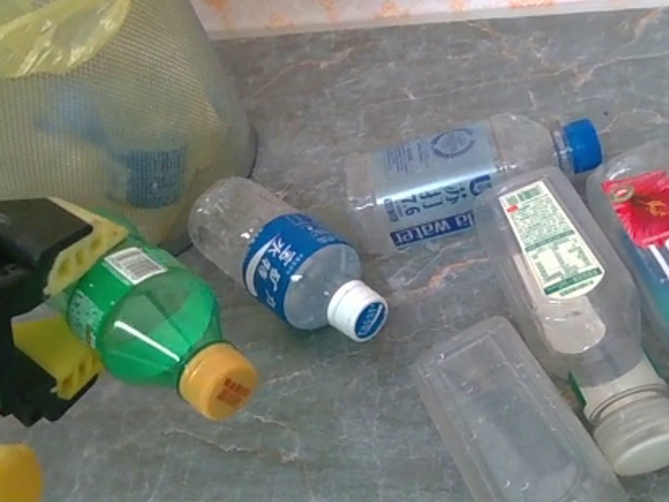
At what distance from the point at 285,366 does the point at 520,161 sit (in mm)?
195

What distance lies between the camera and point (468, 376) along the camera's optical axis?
0.296m

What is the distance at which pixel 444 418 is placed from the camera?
11.61 inches

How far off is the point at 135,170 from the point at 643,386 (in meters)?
0.351

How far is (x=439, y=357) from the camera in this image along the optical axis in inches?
12.10

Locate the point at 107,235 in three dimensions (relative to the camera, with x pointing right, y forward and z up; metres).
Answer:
(-0.105, 0.297, 0.007)

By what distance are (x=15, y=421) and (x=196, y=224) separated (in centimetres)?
20.0

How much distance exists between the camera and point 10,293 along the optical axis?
26.1 cm

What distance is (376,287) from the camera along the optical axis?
0.422m

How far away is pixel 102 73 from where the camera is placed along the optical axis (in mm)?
399

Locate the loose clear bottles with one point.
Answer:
(530, 245)

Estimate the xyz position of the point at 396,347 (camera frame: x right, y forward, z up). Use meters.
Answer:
(0.038, 0.389, -0.059)

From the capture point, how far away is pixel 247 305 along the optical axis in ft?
1.492

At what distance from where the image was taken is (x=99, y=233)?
0.292m

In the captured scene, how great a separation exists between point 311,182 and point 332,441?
0.717 ft

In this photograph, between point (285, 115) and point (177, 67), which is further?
point (285, 115)

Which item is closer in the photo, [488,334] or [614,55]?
[488,334]

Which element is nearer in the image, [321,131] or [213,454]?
[213,454]

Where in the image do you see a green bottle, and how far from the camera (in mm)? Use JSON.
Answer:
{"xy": [149, 318], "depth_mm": 279}
